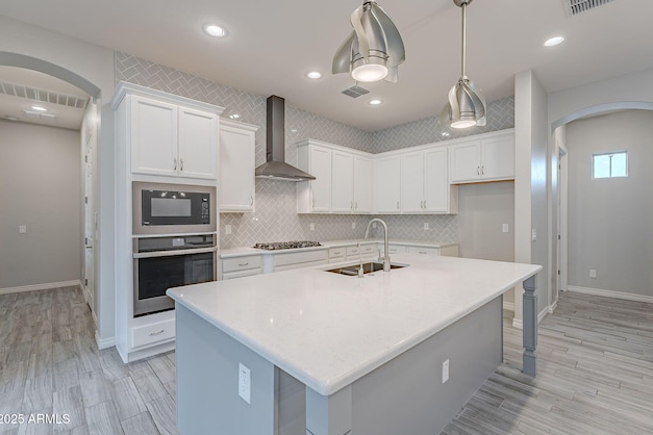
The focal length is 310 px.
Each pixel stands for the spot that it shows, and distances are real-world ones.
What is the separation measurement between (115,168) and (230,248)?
1500 millimetres

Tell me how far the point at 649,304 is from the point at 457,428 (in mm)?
4600

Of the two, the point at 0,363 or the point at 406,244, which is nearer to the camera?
the point at 0,363

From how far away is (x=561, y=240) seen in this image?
5.25 meters

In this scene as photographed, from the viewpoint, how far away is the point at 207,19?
2.53m

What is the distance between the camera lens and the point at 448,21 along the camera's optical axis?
255 centimetres

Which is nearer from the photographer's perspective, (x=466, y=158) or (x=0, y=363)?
(x=0, y=363)

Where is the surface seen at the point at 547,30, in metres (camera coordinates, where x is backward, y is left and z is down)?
(-2.68, -1.92, -1.63)

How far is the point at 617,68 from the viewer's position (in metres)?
3.29

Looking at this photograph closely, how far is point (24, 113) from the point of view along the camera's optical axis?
4.79 m

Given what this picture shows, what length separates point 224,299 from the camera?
151 centimetres

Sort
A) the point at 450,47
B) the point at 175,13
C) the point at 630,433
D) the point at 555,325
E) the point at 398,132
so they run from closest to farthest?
the point at 630,433 → the point at 175,13 → the point at 450,47 → the point at 555,325 → the point at 398,132

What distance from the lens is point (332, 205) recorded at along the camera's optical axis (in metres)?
4.85

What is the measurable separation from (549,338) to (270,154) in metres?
3.89

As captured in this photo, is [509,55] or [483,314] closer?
[483,314]

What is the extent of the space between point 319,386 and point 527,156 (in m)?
3.70

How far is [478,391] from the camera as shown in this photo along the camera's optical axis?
2.32 meters

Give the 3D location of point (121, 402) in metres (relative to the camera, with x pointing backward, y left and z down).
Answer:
(-2.18, 1.44, 1.30)

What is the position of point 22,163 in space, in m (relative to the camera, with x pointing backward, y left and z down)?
(-5.20, 5.09, -0.90)

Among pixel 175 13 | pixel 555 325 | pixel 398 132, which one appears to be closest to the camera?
pixel 175 13

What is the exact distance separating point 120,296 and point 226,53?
8.34ft

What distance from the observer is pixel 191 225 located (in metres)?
3.00

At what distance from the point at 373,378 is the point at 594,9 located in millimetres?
3168
